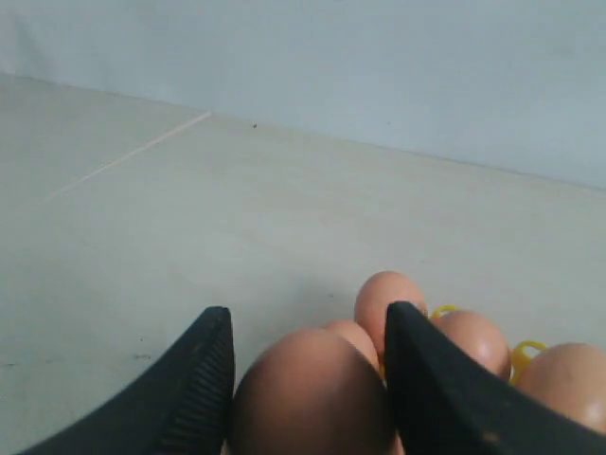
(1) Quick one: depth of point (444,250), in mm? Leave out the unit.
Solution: 389
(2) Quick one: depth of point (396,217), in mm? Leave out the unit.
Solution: 438
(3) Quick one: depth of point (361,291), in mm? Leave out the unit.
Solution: 283
